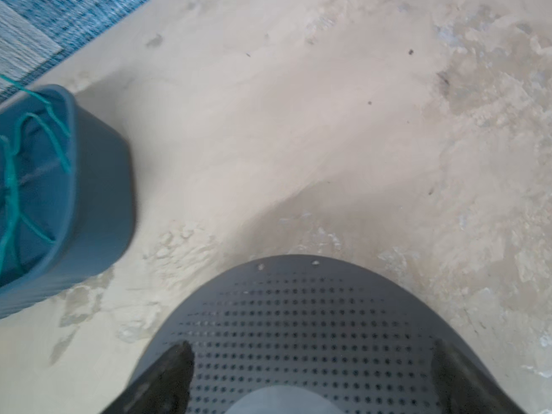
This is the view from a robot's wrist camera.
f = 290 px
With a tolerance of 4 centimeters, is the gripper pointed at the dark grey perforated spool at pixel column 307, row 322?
Yes.

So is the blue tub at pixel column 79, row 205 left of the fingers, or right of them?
Left.

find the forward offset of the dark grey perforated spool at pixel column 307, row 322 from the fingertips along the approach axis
About 36 millimeters.

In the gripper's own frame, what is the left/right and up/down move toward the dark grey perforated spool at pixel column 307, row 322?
1 millimeter left, 24 millimeters down.

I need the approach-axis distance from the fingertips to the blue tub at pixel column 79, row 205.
About 122 millimeters.

